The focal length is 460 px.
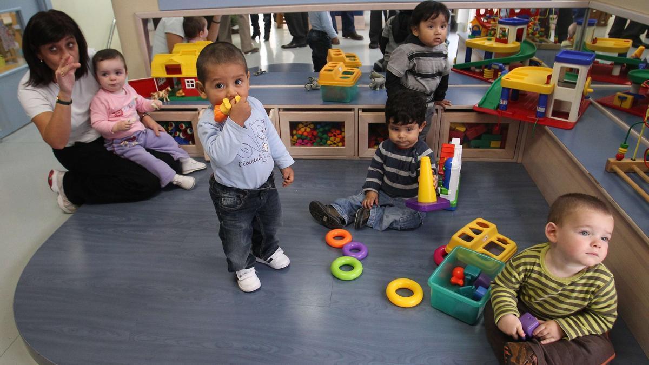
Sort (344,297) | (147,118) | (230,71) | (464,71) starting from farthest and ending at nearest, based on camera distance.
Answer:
(464,71)
(147,118)
(344,297)
(230,71)

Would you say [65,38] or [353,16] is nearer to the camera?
[65,38]

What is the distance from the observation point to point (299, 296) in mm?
1536

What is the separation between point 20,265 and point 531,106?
2.38 meters

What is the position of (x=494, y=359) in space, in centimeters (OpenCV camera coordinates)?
(47, 49, 128)

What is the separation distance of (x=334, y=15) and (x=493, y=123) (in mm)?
2001

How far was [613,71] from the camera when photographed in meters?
2.50

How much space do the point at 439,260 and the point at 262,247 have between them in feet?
2.08

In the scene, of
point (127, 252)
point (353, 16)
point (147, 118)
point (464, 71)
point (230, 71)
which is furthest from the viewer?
point (353, 16)

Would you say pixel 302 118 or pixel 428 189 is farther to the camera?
pixel 302 118

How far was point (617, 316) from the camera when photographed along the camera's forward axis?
142 cm

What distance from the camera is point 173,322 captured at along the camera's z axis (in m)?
1.46

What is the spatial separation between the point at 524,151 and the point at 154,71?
195 centimetres

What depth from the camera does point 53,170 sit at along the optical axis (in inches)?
88.0

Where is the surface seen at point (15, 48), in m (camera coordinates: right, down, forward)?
(-2.24, -0.97, 3.33)

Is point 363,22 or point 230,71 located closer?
point 230,71

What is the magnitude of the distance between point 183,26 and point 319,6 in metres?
0.86

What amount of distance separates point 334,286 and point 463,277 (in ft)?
1.41

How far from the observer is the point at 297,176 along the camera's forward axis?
2314 mm

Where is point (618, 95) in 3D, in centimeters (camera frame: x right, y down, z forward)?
(136, -40, 212)

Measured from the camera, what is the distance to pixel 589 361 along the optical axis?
45.7 inches

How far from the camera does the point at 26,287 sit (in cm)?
162

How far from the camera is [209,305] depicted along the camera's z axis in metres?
1.52
